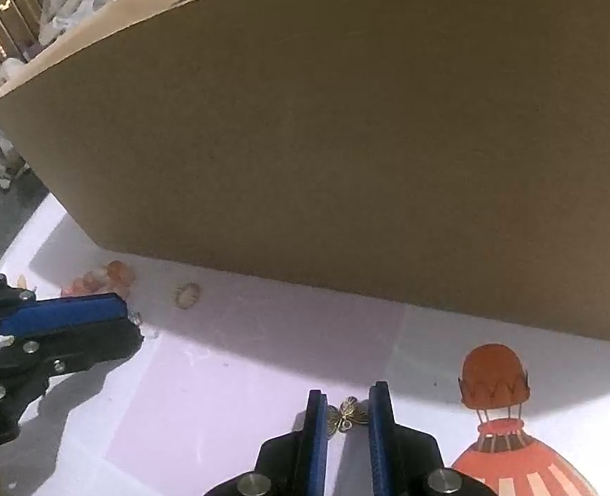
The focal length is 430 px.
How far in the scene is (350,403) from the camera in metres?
0.127

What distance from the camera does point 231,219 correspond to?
14.4 centimetres

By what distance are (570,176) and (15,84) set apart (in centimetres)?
23.5

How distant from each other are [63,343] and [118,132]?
8.1 cm

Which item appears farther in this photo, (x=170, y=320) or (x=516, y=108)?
(x=170, y=320)

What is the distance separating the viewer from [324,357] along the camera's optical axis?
0.142m

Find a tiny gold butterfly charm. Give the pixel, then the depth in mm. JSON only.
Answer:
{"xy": [348, 416], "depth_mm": 124}

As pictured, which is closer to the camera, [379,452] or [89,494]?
[379,452]

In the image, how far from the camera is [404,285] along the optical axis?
0.440 feet

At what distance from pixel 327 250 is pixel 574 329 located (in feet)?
0.270

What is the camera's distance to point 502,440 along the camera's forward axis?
0.337 feet

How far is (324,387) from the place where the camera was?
13.5 centimetres

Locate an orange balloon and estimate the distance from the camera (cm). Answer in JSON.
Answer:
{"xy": [497, 388], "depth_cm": 11.4}

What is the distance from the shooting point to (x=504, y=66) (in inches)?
2.45

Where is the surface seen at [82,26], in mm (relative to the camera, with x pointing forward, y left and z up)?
(201, 129, 130)

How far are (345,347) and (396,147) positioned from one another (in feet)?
0.250

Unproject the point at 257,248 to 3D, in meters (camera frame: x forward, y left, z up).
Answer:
(0.154, 0.017, 0.000)

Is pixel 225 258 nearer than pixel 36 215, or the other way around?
pixel 225 258

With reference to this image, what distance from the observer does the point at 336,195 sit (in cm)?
11.2
